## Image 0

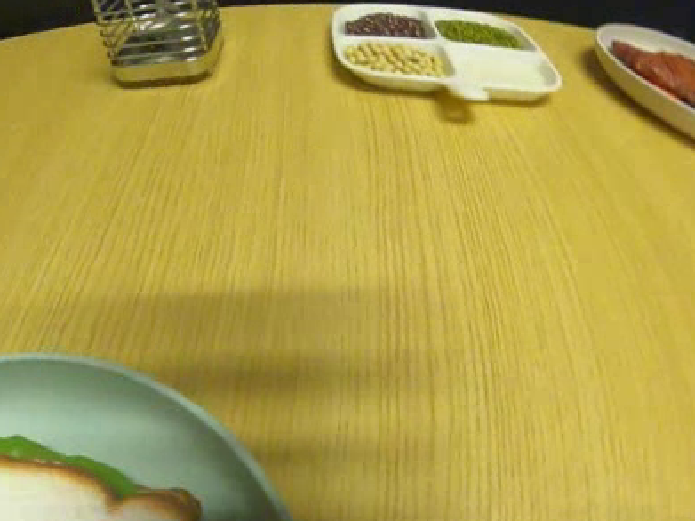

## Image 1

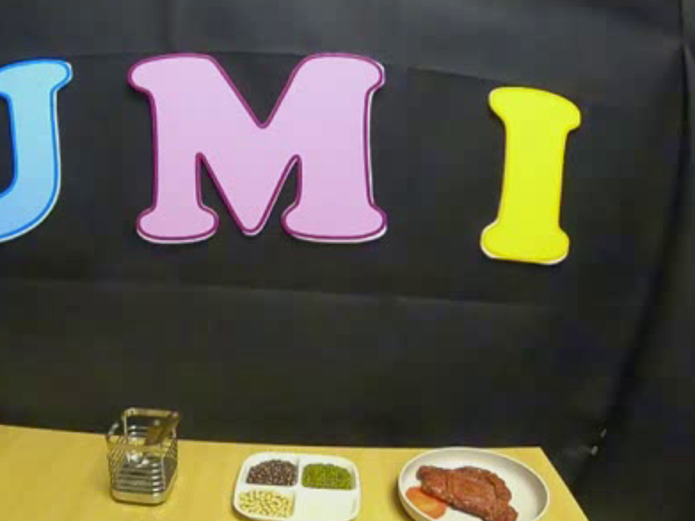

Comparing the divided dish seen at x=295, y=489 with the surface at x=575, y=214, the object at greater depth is the surface at x=575, y=214.
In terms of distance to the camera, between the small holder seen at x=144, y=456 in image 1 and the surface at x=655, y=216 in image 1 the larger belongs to the surface at x=655, y=216 in image 1.
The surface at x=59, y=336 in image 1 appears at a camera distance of 78.8 centimeters.
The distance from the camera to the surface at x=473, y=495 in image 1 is 64.8 centimeters.
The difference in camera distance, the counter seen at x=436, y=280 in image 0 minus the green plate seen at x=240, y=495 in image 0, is 9.8 centimeters.
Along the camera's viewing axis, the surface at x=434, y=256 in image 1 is 83.1 centimeters out.
